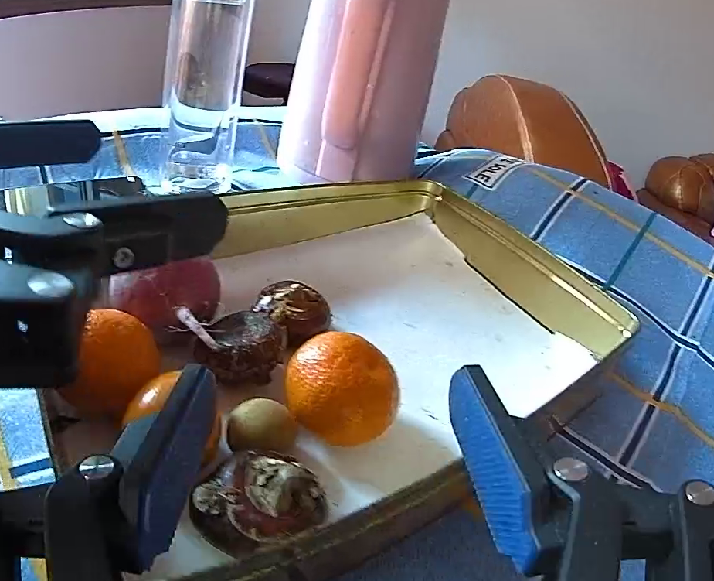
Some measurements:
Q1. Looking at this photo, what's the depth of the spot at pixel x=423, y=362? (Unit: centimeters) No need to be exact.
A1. About 25 centimeters

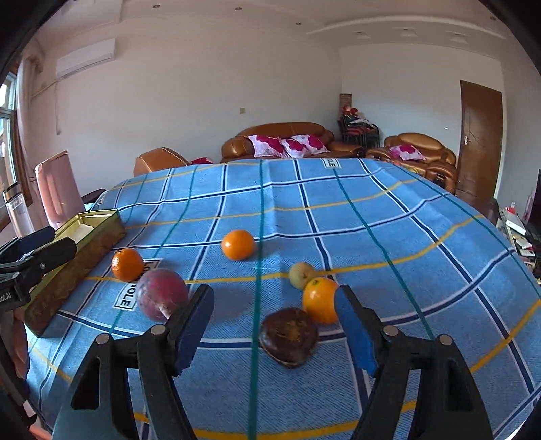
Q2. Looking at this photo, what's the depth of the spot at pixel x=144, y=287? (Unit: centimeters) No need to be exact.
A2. About 15 centimeters

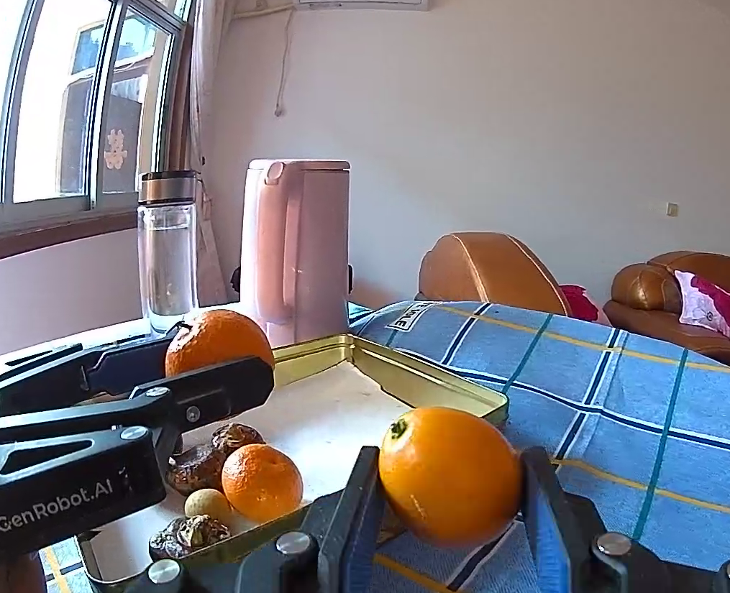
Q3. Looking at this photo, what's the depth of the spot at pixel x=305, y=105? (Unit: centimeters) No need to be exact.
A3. About 242 centimeters

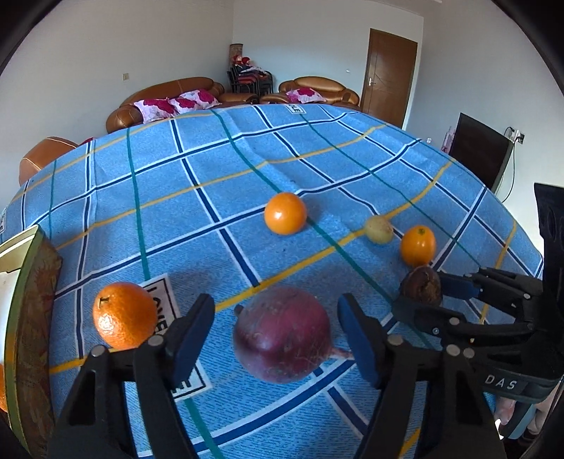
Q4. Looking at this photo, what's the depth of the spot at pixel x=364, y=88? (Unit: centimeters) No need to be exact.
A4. About 294 centimeters

